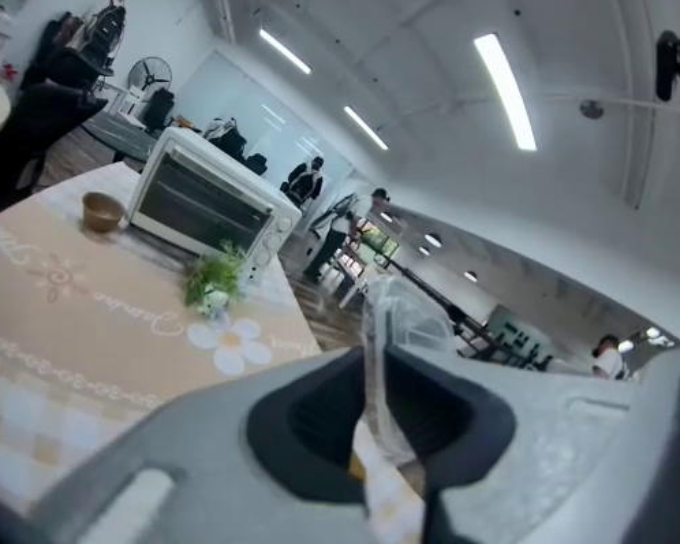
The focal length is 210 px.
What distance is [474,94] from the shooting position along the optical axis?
1.947 meters

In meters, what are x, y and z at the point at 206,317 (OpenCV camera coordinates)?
(-0.283, 0.102, 0.410)

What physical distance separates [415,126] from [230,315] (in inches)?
195.04

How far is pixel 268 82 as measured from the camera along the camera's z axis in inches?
130.21

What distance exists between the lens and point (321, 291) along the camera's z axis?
10.211 ft

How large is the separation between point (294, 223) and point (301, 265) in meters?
2.912

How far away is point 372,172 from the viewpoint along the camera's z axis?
494.6 cm

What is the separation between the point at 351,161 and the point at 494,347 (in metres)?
4.826

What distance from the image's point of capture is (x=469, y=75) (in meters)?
1.712

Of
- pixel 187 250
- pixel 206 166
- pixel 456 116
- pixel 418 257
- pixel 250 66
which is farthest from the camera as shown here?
pixel 418 257

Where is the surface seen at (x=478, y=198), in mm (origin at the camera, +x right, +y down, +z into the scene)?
(2365, -1219, 2914)

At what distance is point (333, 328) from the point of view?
93.67 inches

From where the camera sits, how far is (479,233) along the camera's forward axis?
2718mm

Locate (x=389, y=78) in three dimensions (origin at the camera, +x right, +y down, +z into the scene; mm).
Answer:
(829, -3552, 2760)

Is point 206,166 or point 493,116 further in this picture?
point 493,116

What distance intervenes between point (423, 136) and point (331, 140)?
7.175ft

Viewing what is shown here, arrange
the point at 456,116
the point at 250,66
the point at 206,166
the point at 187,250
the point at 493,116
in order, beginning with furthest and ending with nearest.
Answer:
1. the point at 250,66
2. the point at 456,116
3. the point at 493,116
4. the point at 187,250
5. the point at 206,166

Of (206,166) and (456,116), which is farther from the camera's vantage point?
(456,116)

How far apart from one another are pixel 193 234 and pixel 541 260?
321.4cm

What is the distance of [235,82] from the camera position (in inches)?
123.60

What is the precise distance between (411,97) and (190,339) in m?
4.530

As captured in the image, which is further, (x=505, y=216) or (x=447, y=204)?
(x=447, y=204)

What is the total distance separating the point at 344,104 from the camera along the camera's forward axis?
3924 mm
